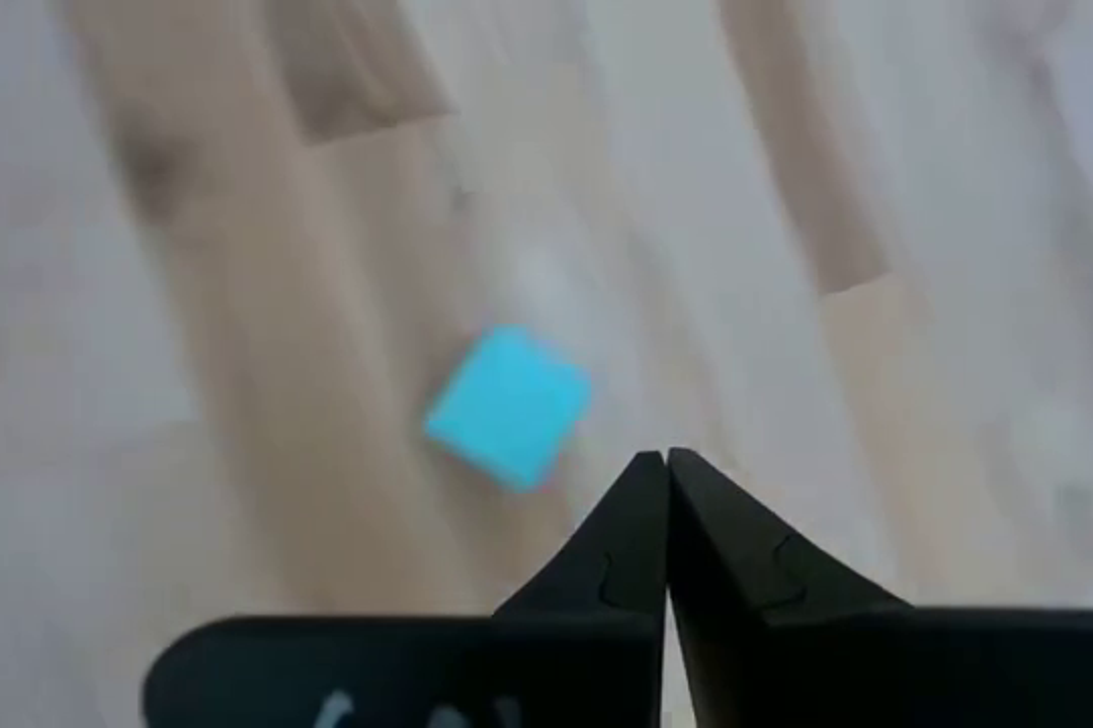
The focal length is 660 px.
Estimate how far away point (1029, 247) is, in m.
0.219
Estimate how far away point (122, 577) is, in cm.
14.5
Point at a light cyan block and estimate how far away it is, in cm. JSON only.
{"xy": [507, 411], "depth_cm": 16.9}
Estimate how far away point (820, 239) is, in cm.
19.8
